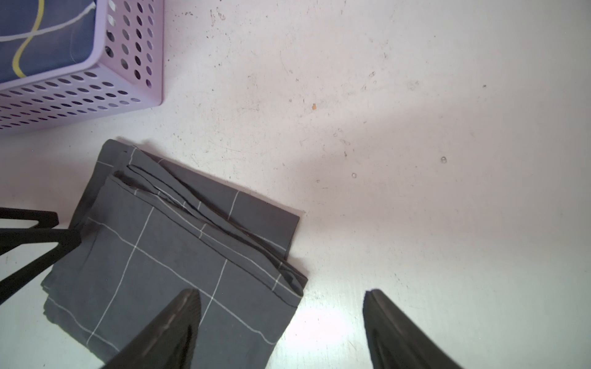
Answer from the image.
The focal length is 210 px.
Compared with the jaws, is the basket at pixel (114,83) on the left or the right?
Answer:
Left.
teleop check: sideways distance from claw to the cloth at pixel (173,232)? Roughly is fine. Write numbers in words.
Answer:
Left: twelve centimetres.
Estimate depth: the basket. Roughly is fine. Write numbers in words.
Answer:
Twenty centimetres.
